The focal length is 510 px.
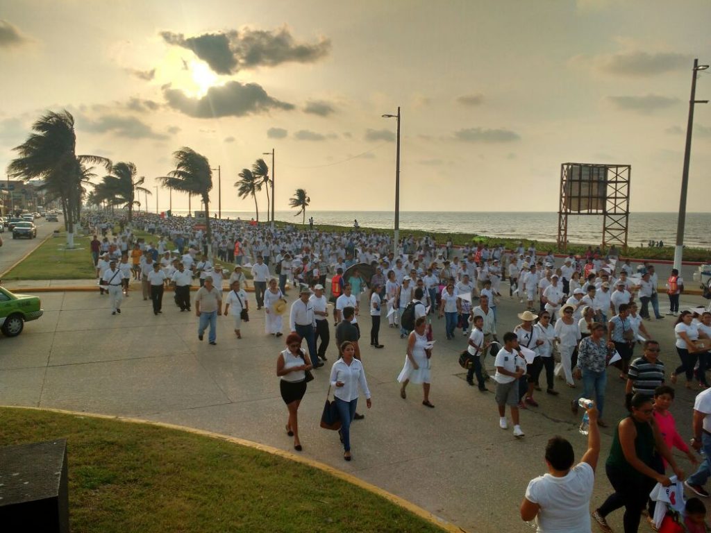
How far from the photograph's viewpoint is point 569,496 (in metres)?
3.46

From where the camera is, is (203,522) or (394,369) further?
(394,369)

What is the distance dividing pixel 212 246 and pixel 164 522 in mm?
32057

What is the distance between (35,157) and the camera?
35250 mm

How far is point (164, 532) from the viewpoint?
4.49m

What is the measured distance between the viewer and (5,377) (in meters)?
8.98

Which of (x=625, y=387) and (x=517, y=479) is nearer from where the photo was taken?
(x=517, y=479)

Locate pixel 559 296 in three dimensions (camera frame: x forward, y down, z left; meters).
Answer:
(12.75, 0.75, -5.05)

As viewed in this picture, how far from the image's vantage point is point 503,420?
7.35 m

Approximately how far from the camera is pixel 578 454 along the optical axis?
6.66 m

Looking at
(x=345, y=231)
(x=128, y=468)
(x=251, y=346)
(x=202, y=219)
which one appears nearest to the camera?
(x=128, y=468)

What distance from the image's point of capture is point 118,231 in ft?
192

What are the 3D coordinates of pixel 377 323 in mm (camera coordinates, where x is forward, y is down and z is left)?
(11867, 1304, -504)

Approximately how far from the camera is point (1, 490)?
11.6 feet

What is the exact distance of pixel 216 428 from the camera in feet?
23.1

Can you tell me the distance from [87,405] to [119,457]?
2.41 m

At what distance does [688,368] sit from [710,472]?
393 centimetres

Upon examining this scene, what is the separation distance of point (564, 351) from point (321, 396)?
4250 mm

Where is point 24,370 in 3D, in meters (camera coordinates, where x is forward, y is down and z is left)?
(9.37, 1.90, 6.02)

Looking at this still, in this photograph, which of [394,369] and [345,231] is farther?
[345,231]

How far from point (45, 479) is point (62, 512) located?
0.29 m

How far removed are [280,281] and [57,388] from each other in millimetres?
10254

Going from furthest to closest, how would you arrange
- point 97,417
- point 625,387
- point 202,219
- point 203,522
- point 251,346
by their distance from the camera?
point 202,219 → point 251,346 → point 625,387 → point 97,417 → point 203,522
